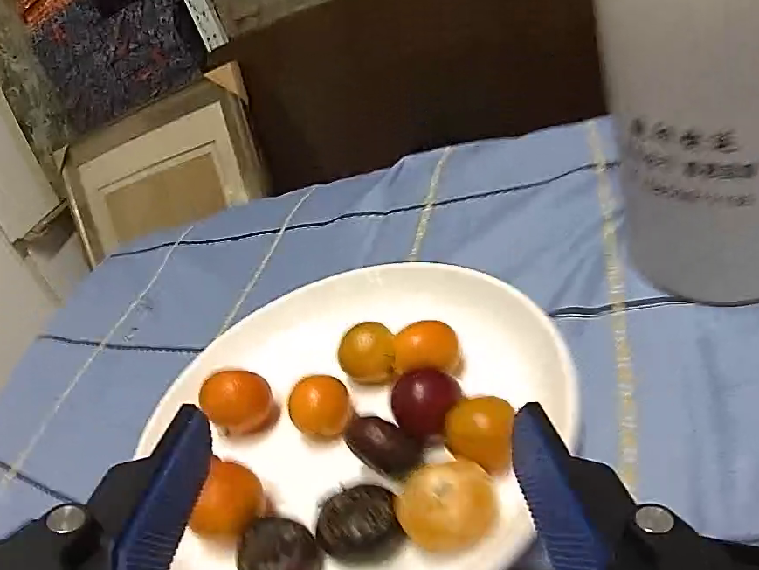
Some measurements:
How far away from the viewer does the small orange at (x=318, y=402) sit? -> 28.9 centimeters
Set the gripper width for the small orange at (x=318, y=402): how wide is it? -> 3.6 centimeters
